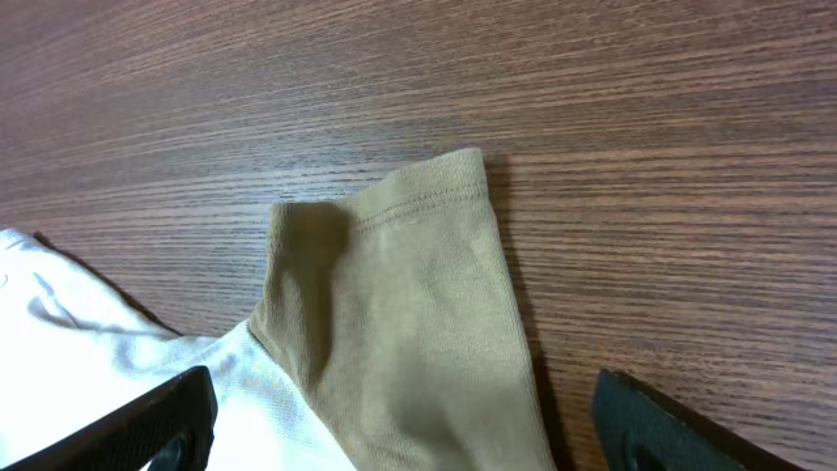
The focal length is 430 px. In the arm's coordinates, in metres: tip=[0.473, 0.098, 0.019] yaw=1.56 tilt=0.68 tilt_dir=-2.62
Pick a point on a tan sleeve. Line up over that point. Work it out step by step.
Tan sleeve: at (385, 321)
Spot straight below the gripper: (453, 370)
Error right in the picture: about -0.022 m
Error up in the picture: about 0.014 m
Picture right, in the arm's axes = (cos(yaw), sin(yaw)) = (cos(1.56), sin(1.56)) = (0.011, 1.000)
Picture up, in the arm's axes = (-sin(yaw), cos(yaw)) = (-1.000, 0.011)
Move = error right * picture right + error up * picture up = -0.022 * (0.011, 1.000) + 0.014 * (-1.000, 0.011) = (-0.014, -0.022) m
Goal = tip + move = (0.473, 0.098) + (-0.014, -0.022) = (0.459, 0.076) m
Length of the move = sqrt((-0.014)^2 + (-0.022)^2) = 0.026 m
Lined up before moving (within 0.02 m)? 0.026 >= 0.02, so no
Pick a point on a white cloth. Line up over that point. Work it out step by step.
White cloth: at (88, 353)
Spot straight below the gripper: (453, 370)
Error right in the picture: about -0.156 m
Error up in the picture: about -0.003 m
Picture right, in the arm's axes = (cos(yaw), sin(yaw)) = (cos(1.56), sin(1.56)) = (0.011, 1.000)
Picture up, in the arm's axes = (-sin(yaw), cos(yaw)) = (-1.000, 0.011)
Move = error right * picture right + error up * picture up = -0.156 * (0.011, 1.000) + (-0.003) * (-1.000, 0.011) = (0.001, -0.156) m
Goal = tip + move = (0.473, 0.098) + (0.001, -0.156) = (0.474, -0.058) m
Length of the move = sqrt(0.001^2 + (-0.156)^2) = 0.156 m
Lined up before moving (within 0.02 m)? 0.156 >= 0.02, so no
